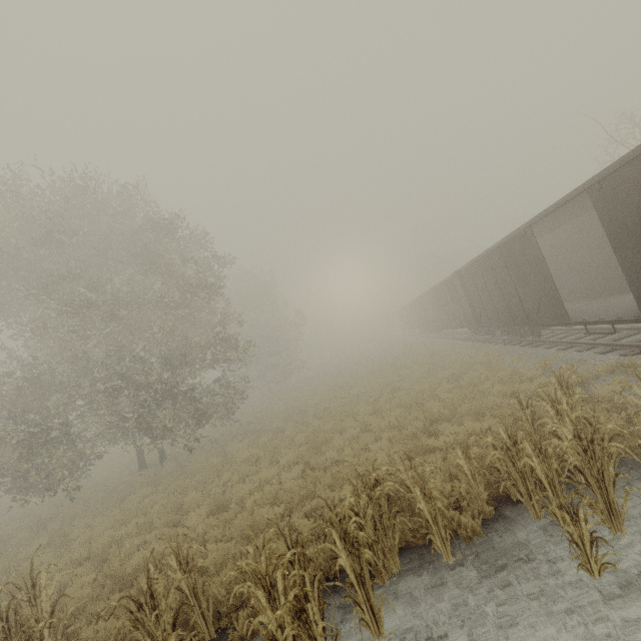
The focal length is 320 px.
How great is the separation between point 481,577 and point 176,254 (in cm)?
1760

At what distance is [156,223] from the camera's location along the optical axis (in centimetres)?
1645

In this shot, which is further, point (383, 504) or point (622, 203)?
point (622, 203)

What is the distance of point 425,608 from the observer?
4516 millimetres

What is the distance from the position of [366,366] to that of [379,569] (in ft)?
89.3

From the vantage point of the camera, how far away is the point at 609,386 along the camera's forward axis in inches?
304

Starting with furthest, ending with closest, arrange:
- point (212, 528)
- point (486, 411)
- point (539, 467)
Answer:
point (486, 411) > point (212, 528) > point (539, 467)

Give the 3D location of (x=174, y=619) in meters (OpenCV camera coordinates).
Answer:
(-2.04, 4.19, 4.50)

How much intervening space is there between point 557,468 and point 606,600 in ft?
4.76

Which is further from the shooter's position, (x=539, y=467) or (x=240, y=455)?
(x=240, y=455)

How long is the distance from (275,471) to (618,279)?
571 inches

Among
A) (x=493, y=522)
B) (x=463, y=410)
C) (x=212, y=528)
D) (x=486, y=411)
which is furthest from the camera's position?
(x=463, y=410)

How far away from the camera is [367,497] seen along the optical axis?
16.4 feet

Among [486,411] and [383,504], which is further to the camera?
[486,411]

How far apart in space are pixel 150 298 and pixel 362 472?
13.5 meters

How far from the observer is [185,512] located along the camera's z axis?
1031cm

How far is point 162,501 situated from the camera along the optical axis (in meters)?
11.4

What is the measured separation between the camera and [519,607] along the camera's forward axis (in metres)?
4.09

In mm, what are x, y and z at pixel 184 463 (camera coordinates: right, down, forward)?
(-7185, 7556, 16969)

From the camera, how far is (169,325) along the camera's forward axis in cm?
1789

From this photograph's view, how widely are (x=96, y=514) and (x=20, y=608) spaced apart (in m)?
9.47

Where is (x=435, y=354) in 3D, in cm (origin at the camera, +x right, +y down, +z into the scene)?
(866, 253, 2420)

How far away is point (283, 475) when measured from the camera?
9.69 meters
